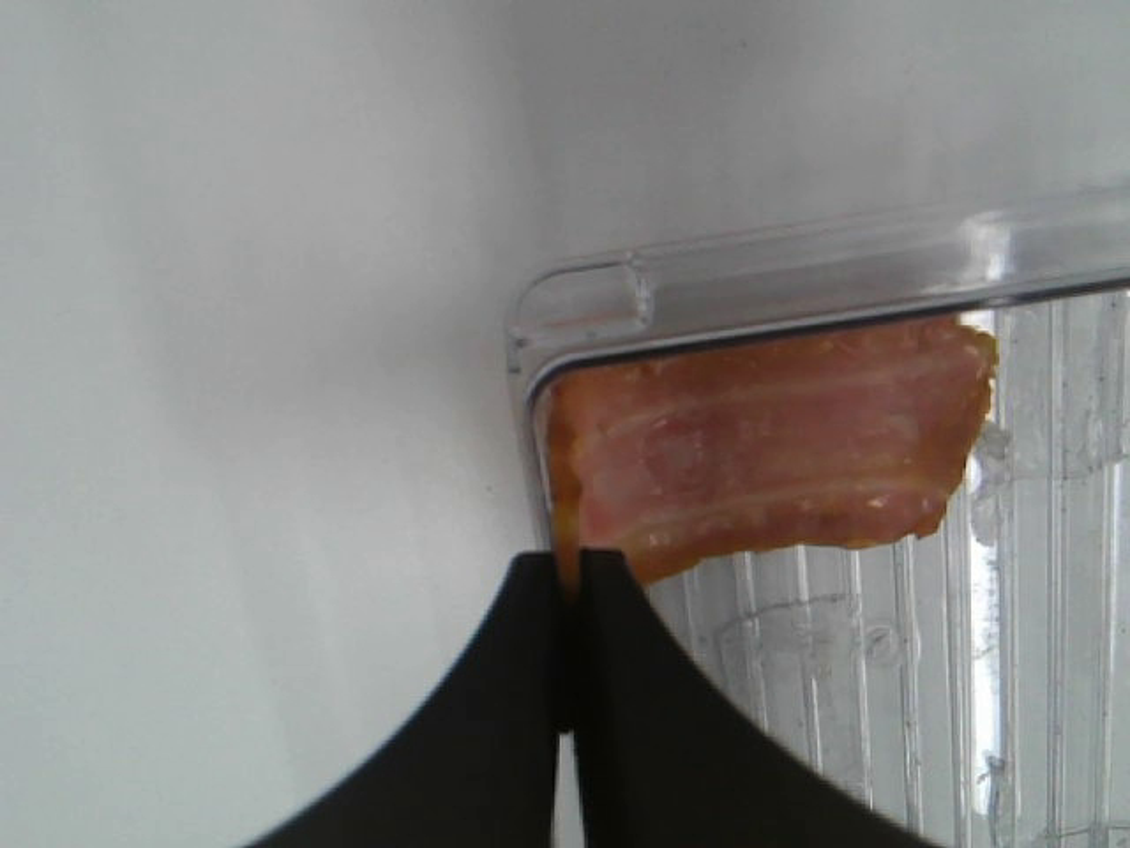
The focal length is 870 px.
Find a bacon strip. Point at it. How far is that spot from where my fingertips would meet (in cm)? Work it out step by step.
Where the fingertips would meet: at (560, 614), depth ≈ 12.1 cm
Bacon strip: at (830, 437), depth ≈ 17.4 cm
Ahead = object depth - fingertip depth = 17.4 - 12.1 = 5.3 cm
Right of the fingertips ≈ 5.4 cm
Down from the fingertips ≈ -2.1 cm
Distance = sqrt(ahead^2 + right^2 + down^2) = sqrt(5.3^2 + 5.4^2 + (-2.1)^2) = 7.9 cm
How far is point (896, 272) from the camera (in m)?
0.17
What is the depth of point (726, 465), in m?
0.17
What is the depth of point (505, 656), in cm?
8.9
